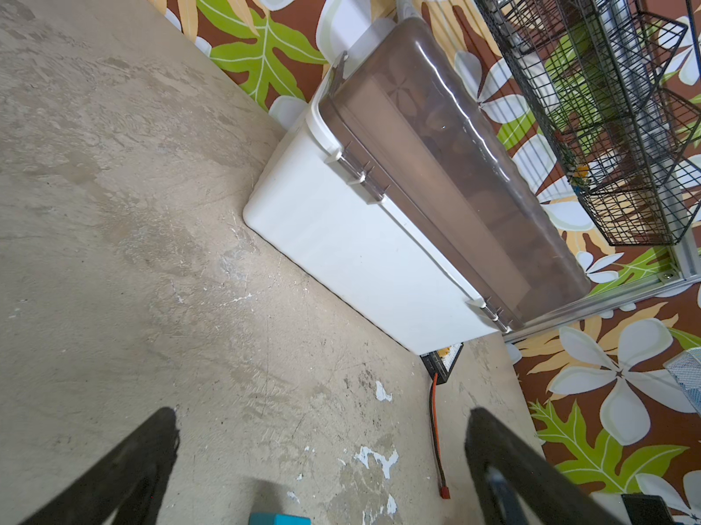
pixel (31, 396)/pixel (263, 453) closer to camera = pixel (31, 396)
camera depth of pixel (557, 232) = 29.3 cm
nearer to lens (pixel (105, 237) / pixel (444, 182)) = pixel (105, 237)
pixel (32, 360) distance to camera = 14.2 cm
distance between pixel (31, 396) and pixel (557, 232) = 39.7 cm
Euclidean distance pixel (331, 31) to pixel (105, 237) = 38.9 cm
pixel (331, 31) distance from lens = 41.0 cm
